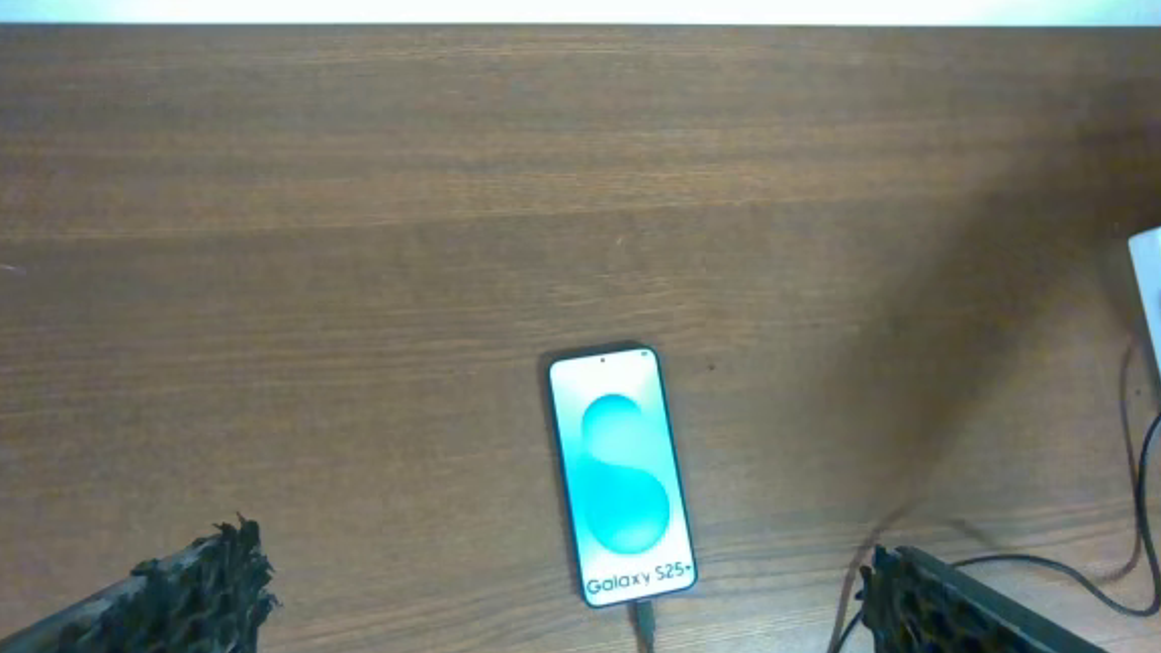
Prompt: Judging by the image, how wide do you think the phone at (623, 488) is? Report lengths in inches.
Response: I'd estimate 2.9 inches.

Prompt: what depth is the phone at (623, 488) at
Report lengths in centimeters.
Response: Roughly 42.2 centimeters.

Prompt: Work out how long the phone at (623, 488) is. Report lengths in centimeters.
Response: I'd say 15.8 centimeters.

